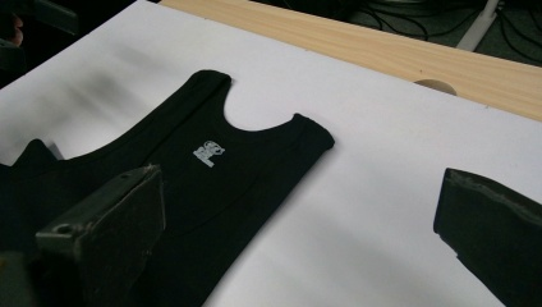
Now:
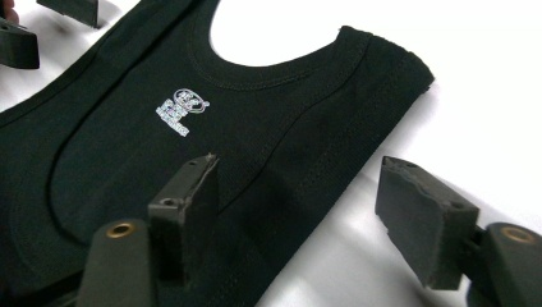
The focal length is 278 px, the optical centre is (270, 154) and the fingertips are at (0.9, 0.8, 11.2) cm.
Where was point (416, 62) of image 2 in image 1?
[327, 134]
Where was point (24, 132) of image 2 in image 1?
[110, 163]
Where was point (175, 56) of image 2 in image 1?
[204, 122]
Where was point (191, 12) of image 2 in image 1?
[212, 97]
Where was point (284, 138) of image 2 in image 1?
[263, 169]
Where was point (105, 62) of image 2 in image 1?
[159, 123]
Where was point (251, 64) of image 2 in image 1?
[247, 129]
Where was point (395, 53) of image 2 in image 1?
[318, 129]
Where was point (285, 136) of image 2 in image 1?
[264, 168]
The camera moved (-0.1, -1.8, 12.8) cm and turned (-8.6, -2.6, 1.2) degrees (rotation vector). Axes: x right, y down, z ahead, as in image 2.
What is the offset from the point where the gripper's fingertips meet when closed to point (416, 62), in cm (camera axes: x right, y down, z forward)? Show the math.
In image 1: (327, 134)
Lens distortion: small
Corrected for the turn = (327, 134) rotated by (8.6, 2.6, -1.2) degrees = (341, 89)
Shift in x = 341 - 416 = -75 px
Pixels from centre = 341 - 270 = 71 px
Depth = (focal length * move right - pixels from centre * move ahead) / shift = (278 * (-0.1) - 71 * 12.8) / (-75) = (-27.8 - 908.8) / (-75) = -936.6 / (-75) = 12.5 cm
Right of the camera = (x - centre x) * depth / focal length = (416 - 270) * 12.5 / 278 = 6.6 cm
Down from the camera = (y - centre y) * depth / focal length = (62 - 154) * 12.5 / 278 = -4.1 cm
Offset = (right, down, depth) - fingertips = (6.6, -4.1, 12.5) - (0.9, 0.8, 11.2) = (5.7, -4.9, 1.3) cm
Between the fingers? no
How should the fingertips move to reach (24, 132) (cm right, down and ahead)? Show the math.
In image 1: (110, 163)
Lens distortion: small
Corrected for the turn = (110, 163) rotated by (8.6, 2.6, -1.2) degrees = (125, 125)
Shift in x = 125 - 24 = 101 px
Pixels from centre = 125 - 270 = -145 px
Depth = (focal length * move right - pixels from centre * move ahead) / shift = (278 * (-0.1) - (-145) * 12.8) / 101 = (-27.8 - (-1856)) / 101 = 1828.2 / 101 = 18.1 cm
Right of the camera = (x - centre x) * depth / focal length = (24 - 270) * 18.1 / 278 = -16.0 cm
Down from the camera = (y - centre y) * depth / focal length = (132 - 154) * 18.1 / 278 = -1.4 cm
Offset = (right, down, depth) - fingertips = (-16.0, -1.4, 18.1) - (0.9, 0.8, 11.2) = (-16.9, -2.2, 6.9) cm
Between the fingers? no
